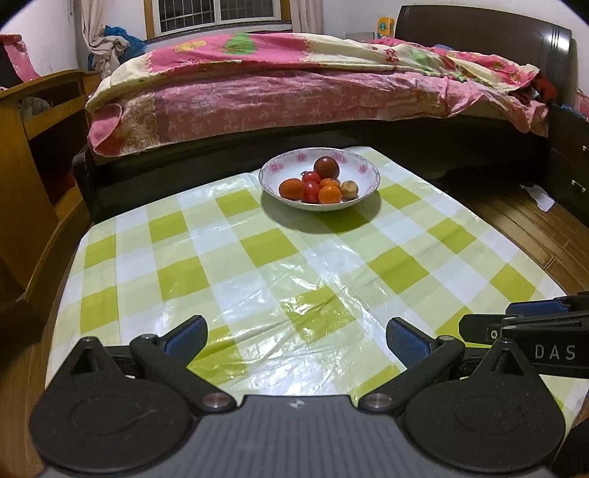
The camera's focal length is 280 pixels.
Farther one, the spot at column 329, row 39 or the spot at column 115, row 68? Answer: the spot at column 115, row 68
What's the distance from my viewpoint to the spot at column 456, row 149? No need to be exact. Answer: 676mm
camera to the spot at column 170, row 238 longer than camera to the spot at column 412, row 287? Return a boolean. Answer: true
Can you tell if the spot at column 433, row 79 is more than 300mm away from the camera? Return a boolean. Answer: true
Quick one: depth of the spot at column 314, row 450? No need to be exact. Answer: 44mm
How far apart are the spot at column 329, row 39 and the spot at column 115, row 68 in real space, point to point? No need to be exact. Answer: 2282mm
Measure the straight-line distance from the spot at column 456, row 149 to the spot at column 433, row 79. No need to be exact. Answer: 224mm
